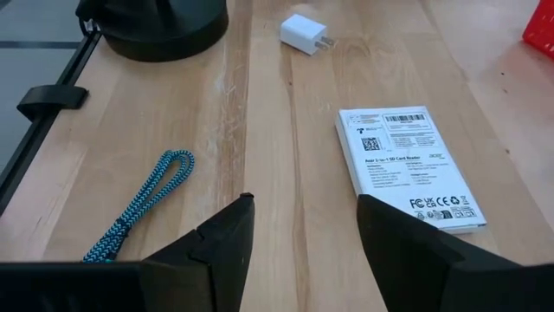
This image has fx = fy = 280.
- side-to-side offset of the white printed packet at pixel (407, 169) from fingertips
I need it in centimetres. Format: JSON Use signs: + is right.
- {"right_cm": 9.1}
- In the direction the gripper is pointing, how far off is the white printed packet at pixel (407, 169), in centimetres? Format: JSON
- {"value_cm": 10.7}
